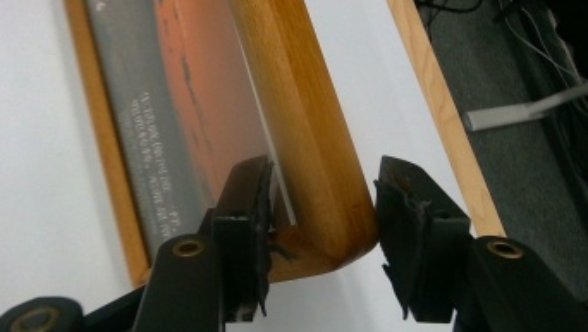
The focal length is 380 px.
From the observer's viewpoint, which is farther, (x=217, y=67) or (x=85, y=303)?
(x=85, y=303)

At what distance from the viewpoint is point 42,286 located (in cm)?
15.7

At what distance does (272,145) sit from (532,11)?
2016 mm

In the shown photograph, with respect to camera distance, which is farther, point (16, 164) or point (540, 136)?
point (540, 136)

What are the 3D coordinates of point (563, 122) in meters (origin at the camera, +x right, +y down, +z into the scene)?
(1.139, -0.182, 1.598)

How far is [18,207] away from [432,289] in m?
0.17

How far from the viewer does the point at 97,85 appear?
0.17 m

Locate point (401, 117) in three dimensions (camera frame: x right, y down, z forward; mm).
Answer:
(80, -36, 280)

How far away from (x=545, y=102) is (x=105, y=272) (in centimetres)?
162.9

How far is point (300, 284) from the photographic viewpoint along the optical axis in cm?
20.9

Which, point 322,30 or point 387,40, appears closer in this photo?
point 322,30

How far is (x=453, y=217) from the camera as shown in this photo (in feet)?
0.23

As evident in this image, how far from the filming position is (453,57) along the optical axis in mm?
1350

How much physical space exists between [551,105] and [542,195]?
33.2cm

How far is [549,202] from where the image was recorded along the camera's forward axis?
4.649 feet

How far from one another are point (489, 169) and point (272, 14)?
140.3 cm

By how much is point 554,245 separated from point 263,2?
162.7cm

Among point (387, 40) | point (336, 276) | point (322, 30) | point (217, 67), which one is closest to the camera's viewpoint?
point (217, 67)

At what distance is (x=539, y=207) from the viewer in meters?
1.38

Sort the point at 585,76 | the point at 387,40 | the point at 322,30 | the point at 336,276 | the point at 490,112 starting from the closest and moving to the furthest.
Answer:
the point at 336,276 → the point at 322,30 → the point at 387,40 → the point at 490,112 → the point at 585,76

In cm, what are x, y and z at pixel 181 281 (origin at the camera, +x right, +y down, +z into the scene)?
(-1.8, 1.9, 6.0)

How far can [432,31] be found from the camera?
1.34 metres

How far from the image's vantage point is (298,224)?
0.09 metres
